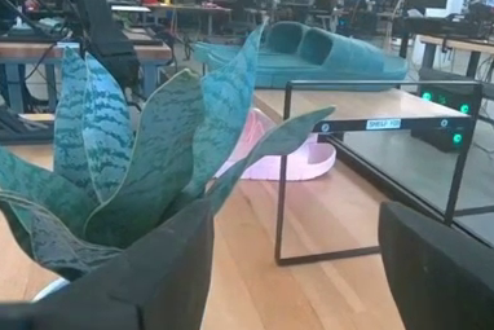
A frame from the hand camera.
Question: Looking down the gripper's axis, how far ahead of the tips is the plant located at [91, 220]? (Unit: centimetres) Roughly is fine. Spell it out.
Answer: seven centimetres

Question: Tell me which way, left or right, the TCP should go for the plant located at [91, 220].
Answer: left

